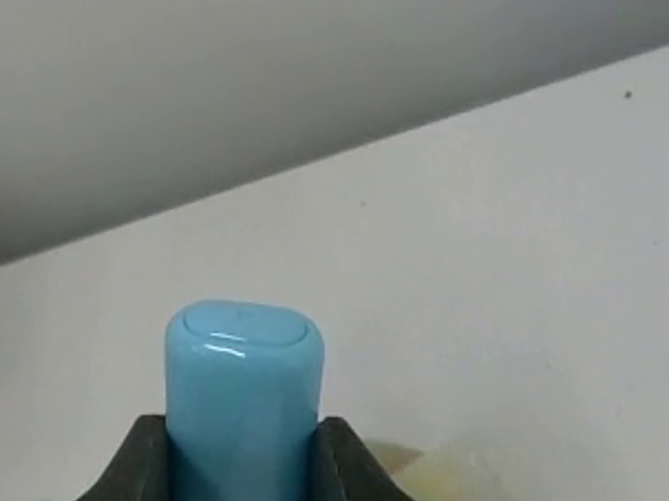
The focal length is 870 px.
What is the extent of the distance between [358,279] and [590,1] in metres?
0.255

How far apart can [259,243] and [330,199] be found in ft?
0.139

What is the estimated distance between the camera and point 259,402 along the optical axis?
0.420 feet

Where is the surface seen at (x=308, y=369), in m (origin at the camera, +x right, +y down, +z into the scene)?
(-0.004, 0.018, 0.130)

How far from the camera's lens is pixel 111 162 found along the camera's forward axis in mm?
566

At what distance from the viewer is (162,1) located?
0.497 metres

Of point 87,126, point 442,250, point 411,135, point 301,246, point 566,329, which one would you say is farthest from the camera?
point 87,126

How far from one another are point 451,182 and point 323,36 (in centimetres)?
15.0

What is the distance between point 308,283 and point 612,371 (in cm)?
14.4

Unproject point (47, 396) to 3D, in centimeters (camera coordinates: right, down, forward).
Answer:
(-14.1, 7.1, 41.2)

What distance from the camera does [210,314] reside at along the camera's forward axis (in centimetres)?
13.2

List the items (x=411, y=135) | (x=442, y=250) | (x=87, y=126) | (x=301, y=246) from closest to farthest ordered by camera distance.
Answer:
(x=442, y=250), (x=301, y=246), (x=411, y=135), (x=87, y=126)

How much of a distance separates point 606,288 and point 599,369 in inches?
1.58

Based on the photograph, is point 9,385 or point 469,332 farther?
point 9,385

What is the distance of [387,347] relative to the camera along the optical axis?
378 millimetres

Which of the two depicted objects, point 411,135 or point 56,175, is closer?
point 411,135

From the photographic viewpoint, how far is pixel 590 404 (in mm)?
337

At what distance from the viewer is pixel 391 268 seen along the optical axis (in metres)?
0.407

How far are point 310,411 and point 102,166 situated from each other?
18.33 inches

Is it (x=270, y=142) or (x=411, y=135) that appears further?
(x=270, y=142)

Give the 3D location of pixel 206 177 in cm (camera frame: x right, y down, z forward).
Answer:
(-8.7, -4.8, 58.5)

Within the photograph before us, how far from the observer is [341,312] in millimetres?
398

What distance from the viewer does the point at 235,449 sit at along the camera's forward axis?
131 millimetres
